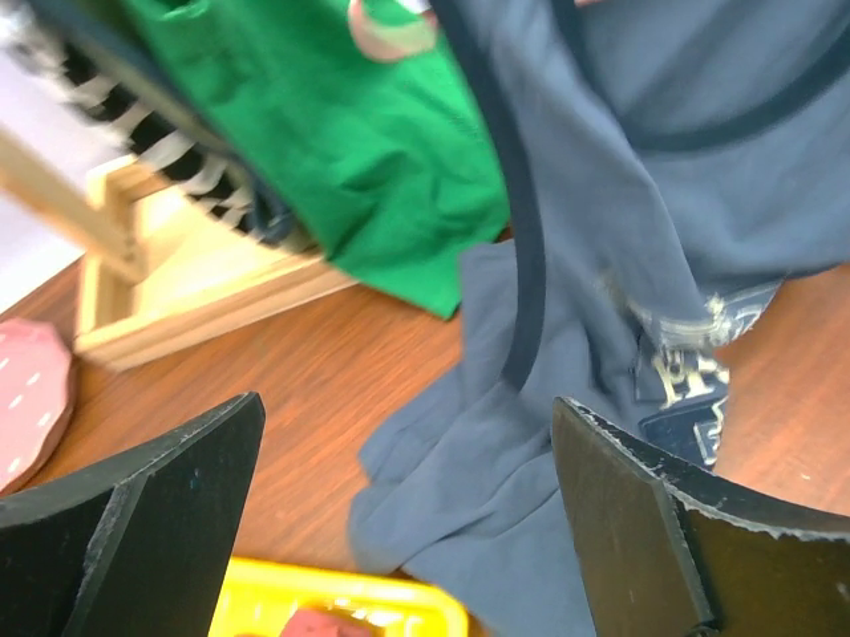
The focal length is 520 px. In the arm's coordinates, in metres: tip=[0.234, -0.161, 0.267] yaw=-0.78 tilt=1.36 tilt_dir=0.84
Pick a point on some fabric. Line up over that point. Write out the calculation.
Fabric: at (671, 239)
Going straight down, the gripper lands at: (495, 521)
Offset right in the image ~ 0.114 m
Offset up in the image ~ 0.117 m
Image right, in the arm's axes = (cos(yaw), sin(yaw)) = (cos(-0.78), sin(-0.78)) = (0.711, -0.703)
Image up, in the arm's axes = (-sin(yaw), cos(yaw)) = (0.703, 0.711)
Move = offset right * image right + offset up * image up = 0.114 * (0.711, -0.703) + 0.117 * (0.703, 0.711) = (0.163, 0.003) m
Target = tip + move = (0.234, -0.161) + (0.163, 0.003) = (0.397, -0.158) m
Distance to move = sqrt(0.163**2 + 0.003**2) = 0.163 m
Lined up before the move (within 0.02 m)? 0.163 >= 0.02, so no
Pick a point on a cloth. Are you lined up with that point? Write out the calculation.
Cloth: at (77, 52)
Going straight down, the gripper lands at: (495, 521)
Offset right in the image ~ -0.176 m
Offset up in the image ~ 0.202 m
Image right, in the arm's axes = (cos(yaw), sin(yaw)) = (cos(-0.78), sin(-0.78)) = (0.711, -0.703)
Image up, in the arm's axes = (-sin(yaw), cos(yaw)) = (0.703, 0.711)
Move = offset right * image right + offset up * image up = -0.176 * (0.711, -0.703) + 0.202 * (0.703, 0.711) = (0.017, 0.267) m
Target = tip + move = (0.234, -0.161) + (0.017, 0.267) = (0.251, 0.106) m
Distance to move = sqrt(0.017**2 + 0.267**2) = 0.268 m
Lined up (within 0.02 m)? 0.268 >= 0.02, so no
